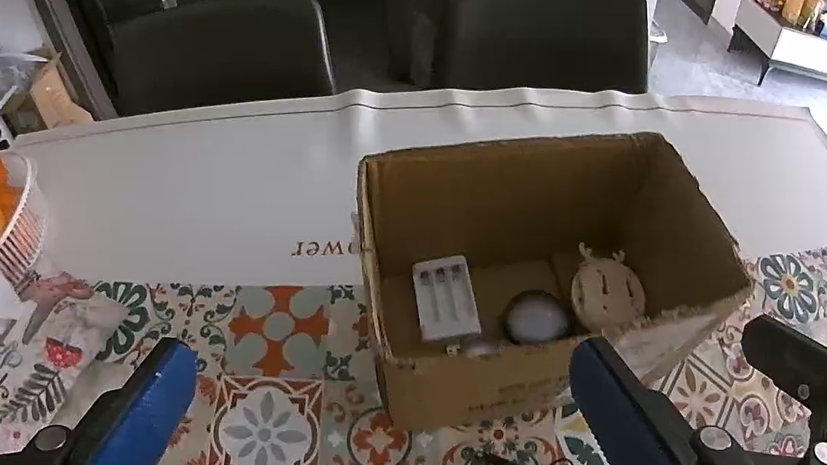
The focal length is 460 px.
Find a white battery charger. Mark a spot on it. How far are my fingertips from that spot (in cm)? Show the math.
Where the fingertips would meet: at (381, 332), depth ≈ 13.1 cm
White battery charger: at (444, 298), depth ≈ 37.7 cm
Ahead = object depth − fingertip depth = 37.7 − 13.1 = 24.6 cm
Right of the fingertips ≈ 5.1 cm
Down from the fingertips ≈ 3.6 cm
Straight-line distance = √(ahead² + right² + down²) = √(24.6² + 5.1² + 3.6²) = 25.4 cm
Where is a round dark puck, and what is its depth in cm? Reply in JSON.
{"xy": [536, 317], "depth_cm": 34.9}
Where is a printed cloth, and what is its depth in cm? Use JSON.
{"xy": [34, 347], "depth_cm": 32.3}
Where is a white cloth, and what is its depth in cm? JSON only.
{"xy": [208, 196], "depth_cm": 51.3}
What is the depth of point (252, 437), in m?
0.33
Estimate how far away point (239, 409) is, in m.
0.35
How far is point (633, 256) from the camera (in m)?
0.37
